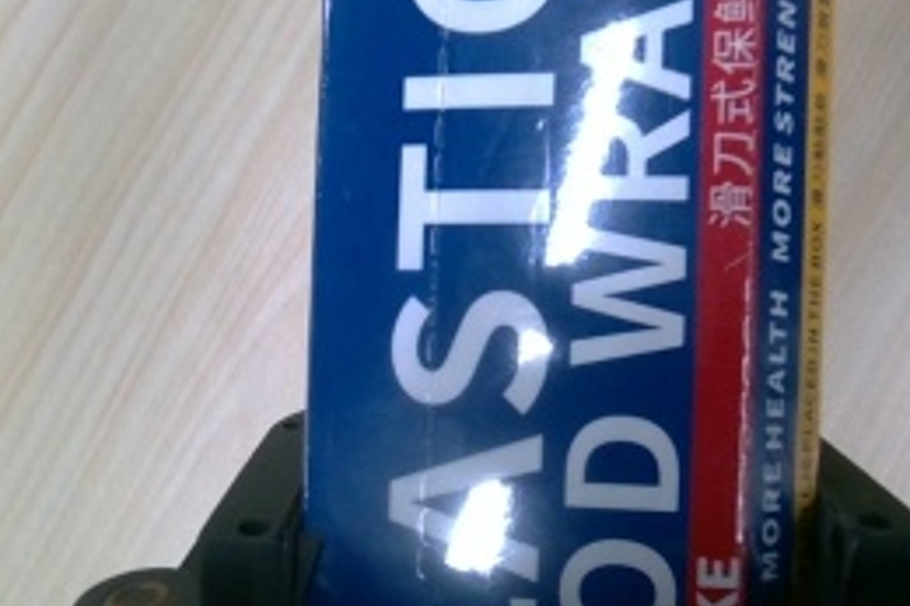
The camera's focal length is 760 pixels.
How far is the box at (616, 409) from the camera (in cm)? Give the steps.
Actual size ≈ 5.1 cm
Edge pixels: (311, 400), (815, 415)
Size in the image = sqrt((815 - 311)^2 + (415 - 400)^2) = 504 px
Distance from the camera = focal length * actual size / size in the image = 760 * 5.1 / 504 = 7.7 cm
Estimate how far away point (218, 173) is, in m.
0.214
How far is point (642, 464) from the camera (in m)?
0.073
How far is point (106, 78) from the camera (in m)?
0.213
